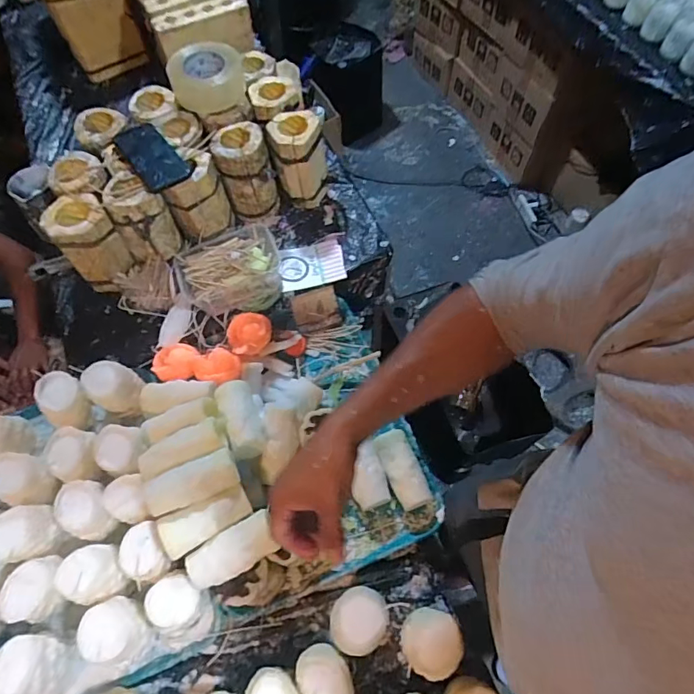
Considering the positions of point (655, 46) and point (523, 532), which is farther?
point (655, 46)

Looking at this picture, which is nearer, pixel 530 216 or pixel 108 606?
pixel 108 606

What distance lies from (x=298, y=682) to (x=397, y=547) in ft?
0.671

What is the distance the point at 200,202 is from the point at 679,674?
2.612 ft

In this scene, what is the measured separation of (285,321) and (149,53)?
2.618 ft

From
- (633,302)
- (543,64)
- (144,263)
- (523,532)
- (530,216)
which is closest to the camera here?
(633,302)

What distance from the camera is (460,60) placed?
194.1 cm

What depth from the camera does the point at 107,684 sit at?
1.982 ft

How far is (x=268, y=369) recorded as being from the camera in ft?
2.561

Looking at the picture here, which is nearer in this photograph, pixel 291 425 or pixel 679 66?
pixel 291 425

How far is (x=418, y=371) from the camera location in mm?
466

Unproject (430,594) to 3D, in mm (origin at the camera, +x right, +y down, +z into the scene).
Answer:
(118, 347, 653)

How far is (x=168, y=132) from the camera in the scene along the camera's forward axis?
0.817 meters

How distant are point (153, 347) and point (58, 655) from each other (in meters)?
0.423

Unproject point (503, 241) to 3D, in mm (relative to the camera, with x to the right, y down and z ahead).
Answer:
(599, -406, 1786)

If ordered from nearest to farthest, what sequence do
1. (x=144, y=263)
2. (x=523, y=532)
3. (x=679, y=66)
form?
(x=523, y=532), (x=144, y=263), (x=679, y=66)

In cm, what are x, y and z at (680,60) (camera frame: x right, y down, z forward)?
(82.8, -71.2, 115.9)

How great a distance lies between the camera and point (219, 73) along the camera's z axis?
83.7 cm

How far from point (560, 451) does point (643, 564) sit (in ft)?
0.558

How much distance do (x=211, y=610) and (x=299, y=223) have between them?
0.657 m

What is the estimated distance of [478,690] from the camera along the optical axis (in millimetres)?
558

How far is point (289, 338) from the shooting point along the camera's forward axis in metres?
0.820

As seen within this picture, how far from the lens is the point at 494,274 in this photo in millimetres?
459
